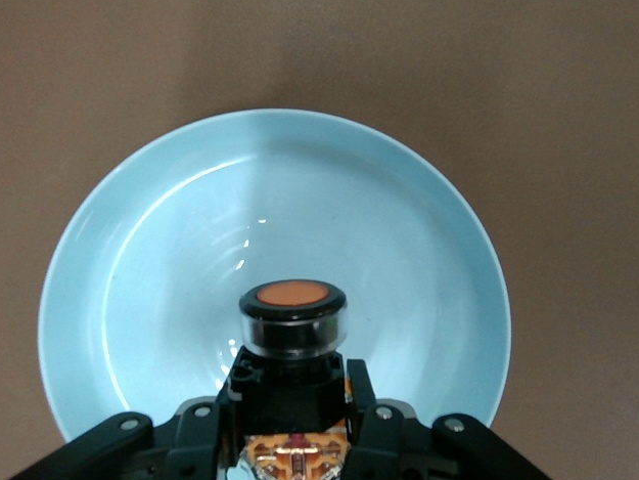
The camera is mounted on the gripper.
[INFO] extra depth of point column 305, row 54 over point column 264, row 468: 4.3 cm
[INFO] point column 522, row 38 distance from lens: 16.3 cm
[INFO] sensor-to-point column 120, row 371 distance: 16.9 cm
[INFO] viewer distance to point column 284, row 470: 11.8 cm
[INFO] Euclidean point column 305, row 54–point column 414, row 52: 4.5 cm
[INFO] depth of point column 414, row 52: 16.2 cm
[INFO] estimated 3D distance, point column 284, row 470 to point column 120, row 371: 9.2 cm
